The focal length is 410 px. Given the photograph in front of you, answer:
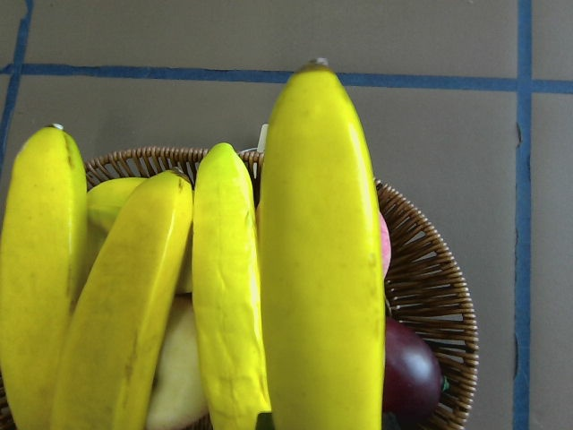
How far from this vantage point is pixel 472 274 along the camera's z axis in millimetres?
287

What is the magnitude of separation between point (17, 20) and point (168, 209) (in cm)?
27.7

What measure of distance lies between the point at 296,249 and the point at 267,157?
28mm

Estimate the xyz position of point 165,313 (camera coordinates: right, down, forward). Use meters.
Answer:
(-0.059, 0.048, 0.198)

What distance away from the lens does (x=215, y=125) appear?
0.319 metres

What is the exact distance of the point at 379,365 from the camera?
9.3 centimetres

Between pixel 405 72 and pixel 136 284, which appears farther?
pixel 405 72

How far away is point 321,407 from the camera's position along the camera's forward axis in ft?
0.295

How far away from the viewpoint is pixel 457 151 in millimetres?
300

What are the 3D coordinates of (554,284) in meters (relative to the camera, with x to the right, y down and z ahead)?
(0.182, 0.048, 0.281)

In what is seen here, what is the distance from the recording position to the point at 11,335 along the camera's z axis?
0.195 m

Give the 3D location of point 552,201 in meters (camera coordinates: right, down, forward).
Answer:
(0.186, -0.009, 0.289)

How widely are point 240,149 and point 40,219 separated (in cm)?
14.9

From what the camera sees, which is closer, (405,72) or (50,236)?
(50,236)

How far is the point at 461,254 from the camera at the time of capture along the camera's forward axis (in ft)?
0.949

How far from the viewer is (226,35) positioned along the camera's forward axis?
0.329 meters

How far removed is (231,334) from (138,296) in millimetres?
46

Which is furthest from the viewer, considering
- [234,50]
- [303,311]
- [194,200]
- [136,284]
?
[234,50]

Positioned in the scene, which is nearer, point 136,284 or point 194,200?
point 136,284

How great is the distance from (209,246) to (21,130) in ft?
0.769

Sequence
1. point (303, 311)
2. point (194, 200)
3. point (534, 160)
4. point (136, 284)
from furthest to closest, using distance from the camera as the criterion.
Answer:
1. point (534, 160)
2. point (194, 200)
3. point (136, 284)
4. point (303, 311)

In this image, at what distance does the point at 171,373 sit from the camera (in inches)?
8.43

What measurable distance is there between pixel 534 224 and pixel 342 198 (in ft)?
0.815
